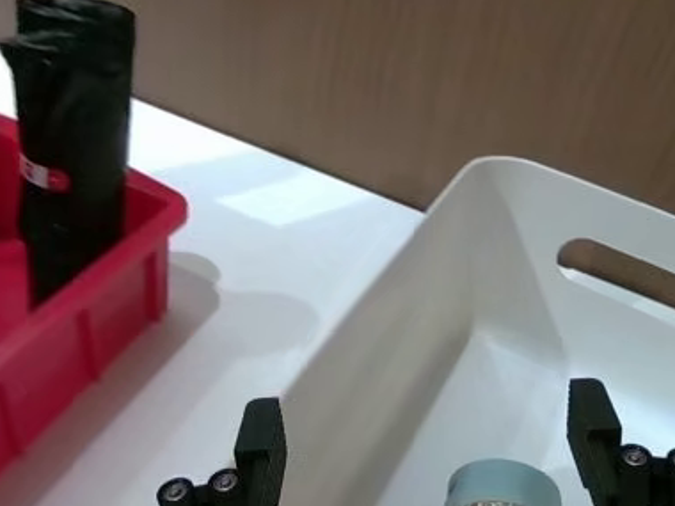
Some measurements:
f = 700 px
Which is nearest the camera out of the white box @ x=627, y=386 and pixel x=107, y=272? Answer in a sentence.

Weighing the white box @ x=627, y=386 against pixel x=107, y=272 for camera distance, the nearer is pixel x=107, y=272.

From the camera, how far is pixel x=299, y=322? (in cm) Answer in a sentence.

Relative to the camera, pixel x=299, y=322 sits at a depth of 40.6 cm.

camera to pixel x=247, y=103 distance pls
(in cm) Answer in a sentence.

In camera coordinates, pixel x=247, y=103 has a depth of 51.7 cm.

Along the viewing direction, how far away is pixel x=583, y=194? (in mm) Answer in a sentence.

Measured from the camera, pixel x=583, y=194 is 336 mm away.

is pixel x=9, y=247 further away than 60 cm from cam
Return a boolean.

False

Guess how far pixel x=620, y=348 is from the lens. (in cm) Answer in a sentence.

Pixel x=620, y=348 appears at a camera distance of 37.3 cm.

